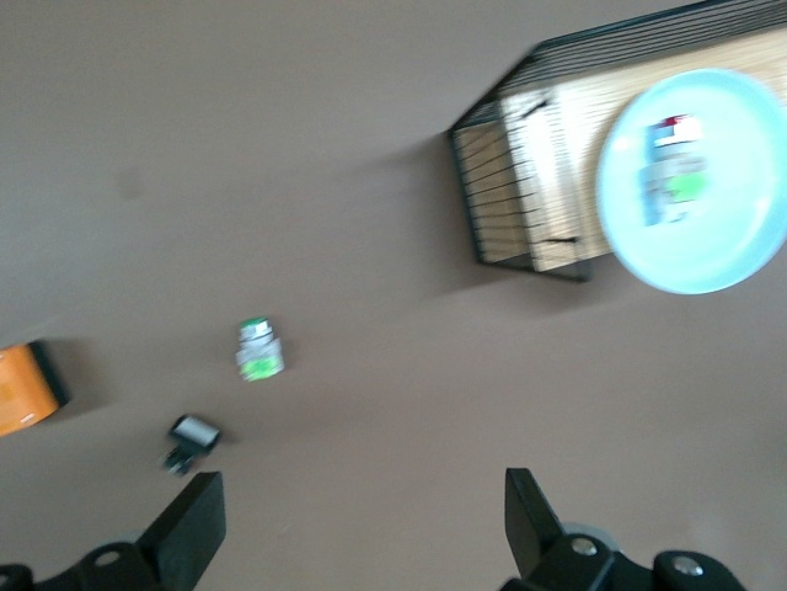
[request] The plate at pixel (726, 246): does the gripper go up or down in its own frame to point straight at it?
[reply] Up
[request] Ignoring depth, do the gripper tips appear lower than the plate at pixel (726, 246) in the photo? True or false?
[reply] True
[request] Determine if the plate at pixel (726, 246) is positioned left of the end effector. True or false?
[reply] False
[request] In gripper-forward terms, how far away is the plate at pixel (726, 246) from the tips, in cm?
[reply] 27.0 cm
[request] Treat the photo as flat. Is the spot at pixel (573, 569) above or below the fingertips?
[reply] Below
